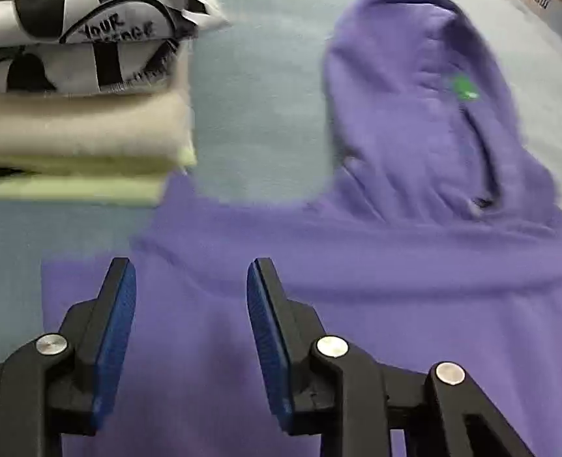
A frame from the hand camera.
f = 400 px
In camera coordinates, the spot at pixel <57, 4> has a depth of 124 millimeters.
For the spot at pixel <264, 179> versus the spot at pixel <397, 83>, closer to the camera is the spot at pixel <264, 179>.
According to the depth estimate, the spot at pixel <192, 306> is 166 millimeters from the camera.
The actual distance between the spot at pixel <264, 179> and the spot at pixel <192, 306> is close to 111 millimeters.
